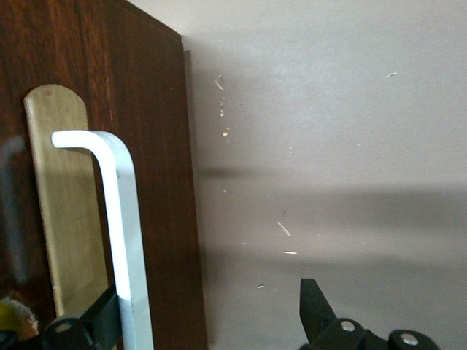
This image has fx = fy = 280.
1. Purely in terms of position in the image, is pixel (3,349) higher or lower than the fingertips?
lower
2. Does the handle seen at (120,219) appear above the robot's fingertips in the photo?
yes
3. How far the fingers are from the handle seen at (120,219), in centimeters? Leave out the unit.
7
